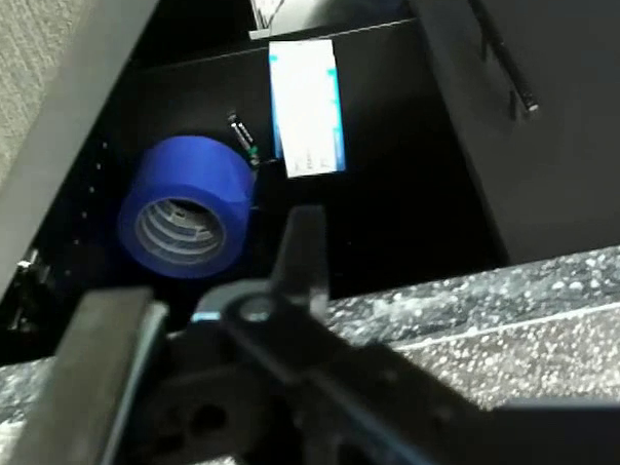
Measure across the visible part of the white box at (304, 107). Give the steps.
Real size ≈ 6.0 cm
Edges: (272, 111), (340, 104)
Apparent size = sqrt((340 - 272)^2 + (111 - 104)^2) = 68 px
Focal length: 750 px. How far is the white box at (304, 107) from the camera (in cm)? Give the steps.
Depth = focal length * real size / apparent size = 750 * 6.0 / 68 = 66.2 cm
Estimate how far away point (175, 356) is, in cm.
11.2
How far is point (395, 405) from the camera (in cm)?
8.6
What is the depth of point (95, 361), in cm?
10.0
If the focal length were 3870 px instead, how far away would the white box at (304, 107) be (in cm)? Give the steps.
Depth = focal length * real size / apparent size = 3870 * 6.0 / 68 = 341.5 cm
